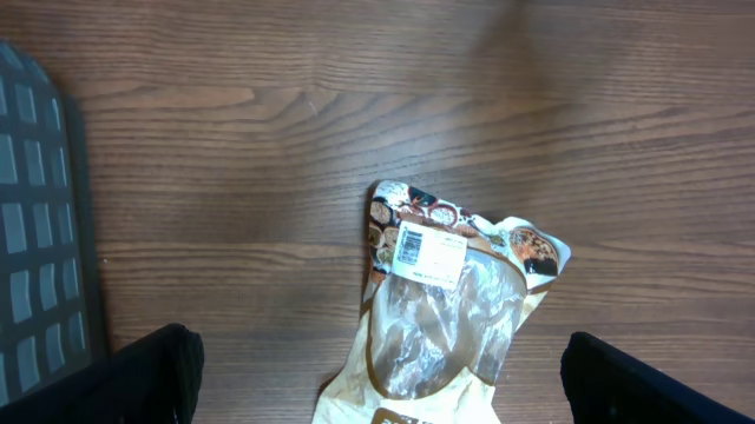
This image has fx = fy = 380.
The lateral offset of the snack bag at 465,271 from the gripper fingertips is 6.1 cm to the right.
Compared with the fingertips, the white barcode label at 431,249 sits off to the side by 3.6 cm to the right.
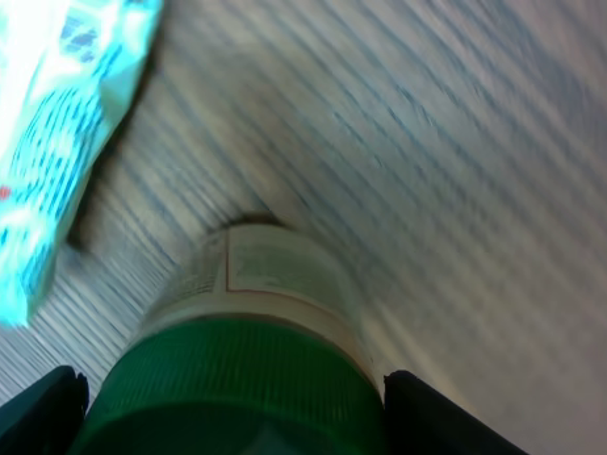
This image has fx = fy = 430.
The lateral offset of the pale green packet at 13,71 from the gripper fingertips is 7.2 cm to the left.
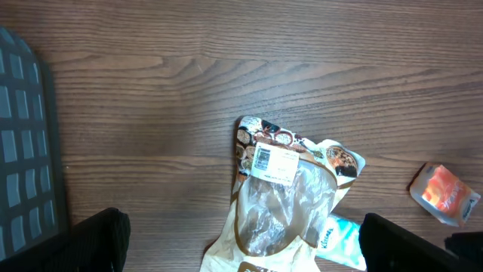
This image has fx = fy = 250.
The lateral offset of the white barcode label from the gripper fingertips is 3.7 cm to the right.
